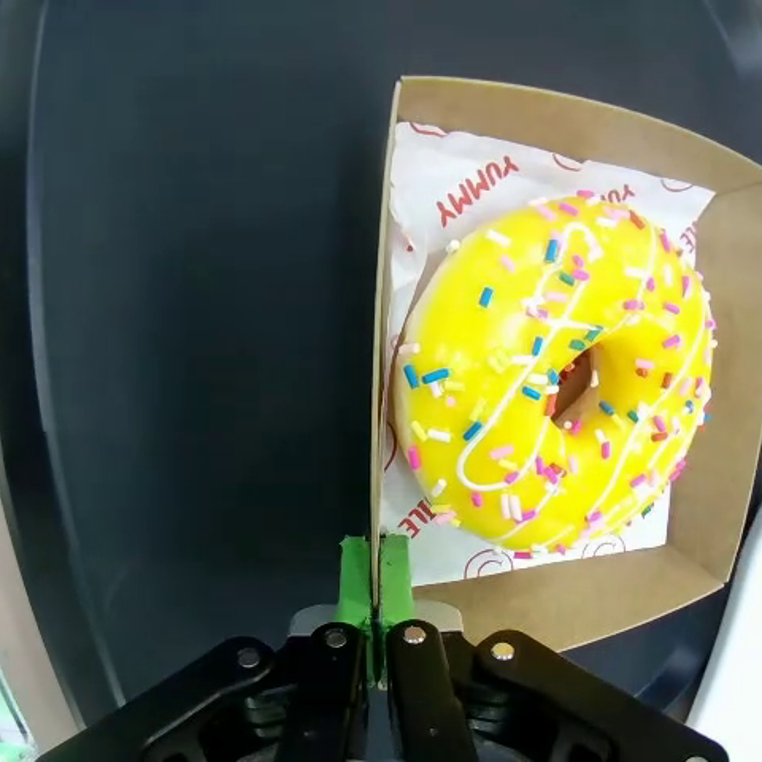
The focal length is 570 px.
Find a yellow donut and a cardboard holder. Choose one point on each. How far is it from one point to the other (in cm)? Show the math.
Yellow donut: at (565, 278), depth ≈ 10.6 cm
Cardboard holder: at (569, 604), depth ≈ 15.8 cm
Difference across the image ≈ 8.6 cm
Depth difference = 15.8 − 10.6 = 5.2 cm
Straight-line distance = √(difference across the image² + depth difference²) = √(8.6² + 5.2²) = 10.0 cm
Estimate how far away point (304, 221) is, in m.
0.15
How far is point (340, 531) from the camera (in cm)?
17.5
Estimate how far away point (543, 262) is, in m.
0.11
